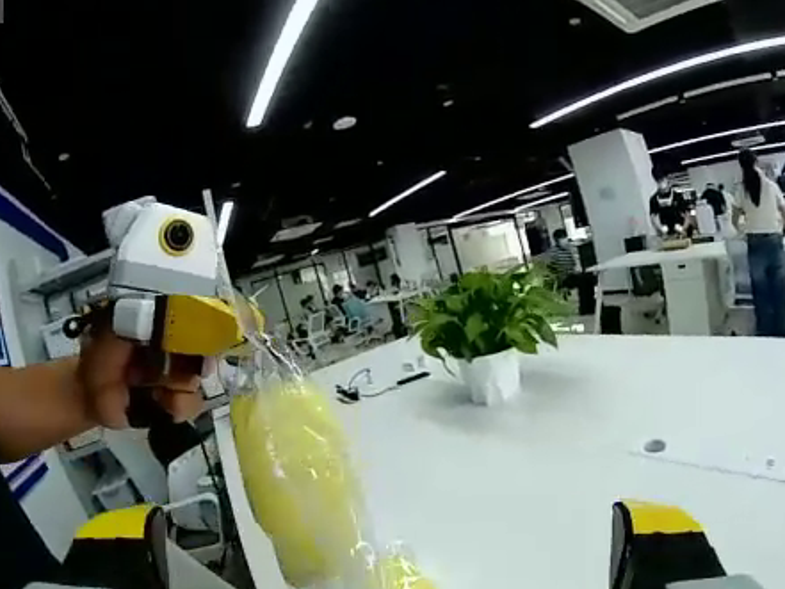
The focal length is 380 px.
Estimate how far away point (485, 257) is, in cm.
577.0
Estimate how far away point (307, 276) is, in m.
5.897
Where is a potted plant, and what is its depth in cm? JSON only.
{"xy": [485, 326], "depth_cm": 78.4}
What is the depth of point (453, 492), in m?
0.583
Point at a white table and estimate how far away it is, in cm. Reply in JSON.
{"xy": [547, 459], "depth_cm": 57.8}
